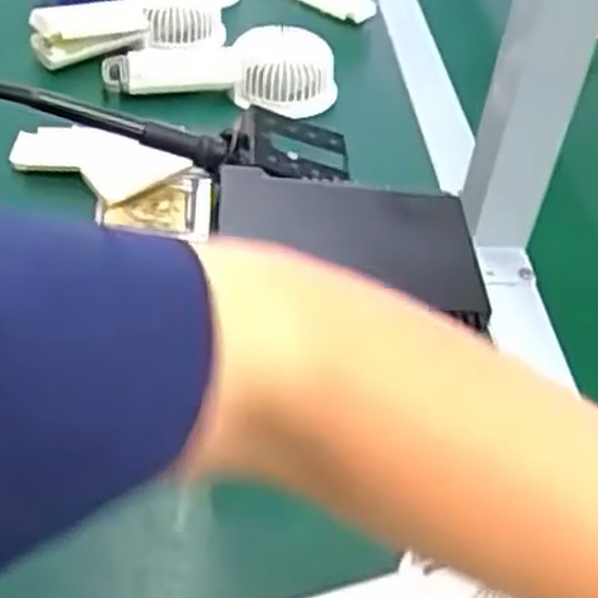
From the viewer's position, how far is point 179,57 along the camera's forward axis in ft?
2.326

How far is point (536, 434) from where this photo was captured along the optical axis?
27.8 centimetres

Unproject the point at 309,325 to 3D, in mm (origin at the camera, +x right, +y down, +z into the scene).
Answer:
(3, 7, 264)

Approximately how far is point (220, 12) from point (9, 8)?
0.946 feet

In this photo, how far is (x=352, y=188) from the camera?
498 millimetres

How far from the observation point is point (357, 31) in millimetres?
810

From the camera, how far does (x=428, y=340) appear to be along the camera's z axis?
0.273 m

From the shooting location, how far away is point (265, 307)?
267 mm

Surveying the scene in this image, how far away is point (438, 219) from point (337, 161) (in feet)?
0.348

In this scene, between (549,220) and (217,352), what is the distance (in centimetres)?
51.6

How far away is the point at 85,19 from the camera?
0.722 metres

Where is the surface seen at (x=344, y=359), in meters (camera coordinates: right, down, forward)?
(0.013, 0.017, 0.263)

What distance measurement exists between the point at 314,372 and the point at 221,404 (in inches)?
1.18

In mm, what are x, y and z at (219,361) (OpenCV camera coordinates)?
(-23, 18, 267)

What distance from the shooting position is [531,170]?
2.147 ft

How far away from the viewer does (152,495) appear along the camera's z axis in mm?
427
